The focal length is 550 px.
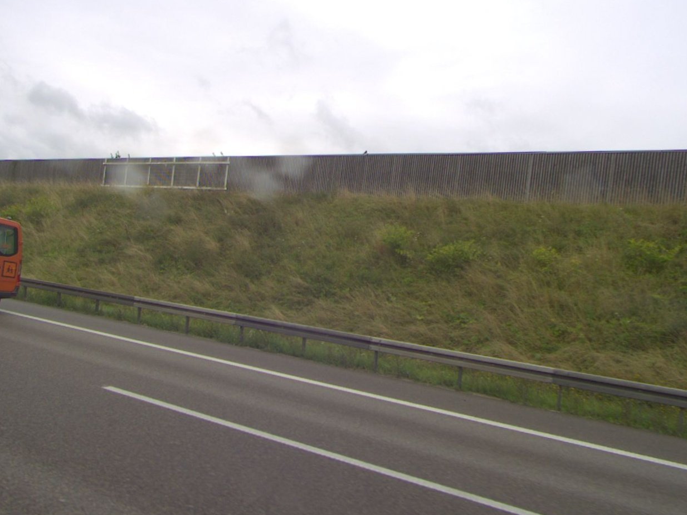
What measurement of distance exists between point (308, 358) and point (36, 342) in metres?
6.48

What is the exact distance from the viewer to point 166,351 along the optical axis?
35.6ft

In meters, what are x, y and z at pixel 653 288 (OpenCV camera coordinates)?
(8.78, 0.89, 16.66)

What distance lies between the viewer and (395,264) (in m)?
20.2

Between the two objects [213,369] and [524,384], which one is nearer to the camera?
[213,369]

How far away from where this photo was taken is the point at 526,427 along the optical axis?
840 centimetres

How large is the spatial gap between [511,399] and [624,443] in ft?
11.9

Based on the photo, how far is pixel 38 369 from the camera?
713cm

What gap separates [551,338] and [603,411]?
4.27 m

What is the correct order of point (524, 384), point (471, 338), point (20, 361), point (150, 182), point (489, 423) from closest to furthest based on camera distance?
point (20, 361) → point (489, 423) → point (524, 384) → point (471, 338) → point (150, 182)

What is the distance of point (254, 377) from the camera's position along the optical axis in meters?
9.36

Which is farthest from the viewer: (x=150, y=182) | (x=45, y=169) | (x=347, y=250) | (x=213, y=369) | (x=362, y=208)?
(x=45, y=169)

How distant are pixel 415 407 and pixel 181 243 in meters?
18.6

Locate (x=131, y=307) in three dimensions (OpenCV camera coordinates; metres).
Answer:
(-8.16, 1.83, 20.34)

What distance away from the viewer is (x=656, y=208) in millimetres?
20867

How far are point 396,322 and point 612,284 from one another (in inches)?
250

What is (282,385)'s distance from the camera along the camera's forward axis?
29.4 feet

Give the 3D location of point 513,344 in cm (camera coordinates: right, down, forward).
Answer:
(472, 237, 1591)

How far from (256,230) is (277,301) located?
19.6ft

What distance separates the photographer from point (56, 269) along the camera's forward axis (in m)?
25.0

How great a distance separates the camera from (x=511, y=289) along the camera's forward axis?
17.4 m

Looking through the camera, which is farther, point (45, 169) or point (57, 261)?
point (45, 169)

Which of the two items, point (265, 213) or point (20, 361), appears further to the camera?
point (265, 213)
